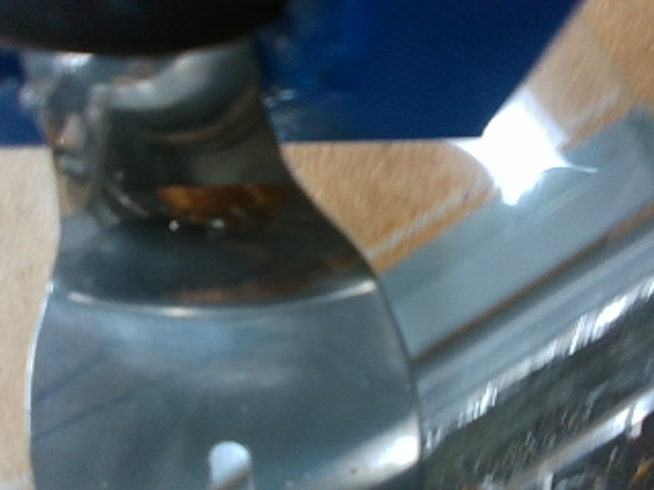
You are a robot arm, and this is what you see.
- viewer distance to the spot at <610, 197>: 16.4 cm.
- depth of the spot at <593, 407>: 16.4 cm.
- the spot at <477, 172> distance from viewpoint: 23.2 cm.
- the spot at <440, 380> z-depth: 15.2 cm.
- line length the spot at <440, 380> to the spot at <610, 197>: 6.6 cm.
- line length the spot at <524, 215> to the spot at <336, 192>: 8.2 cm.
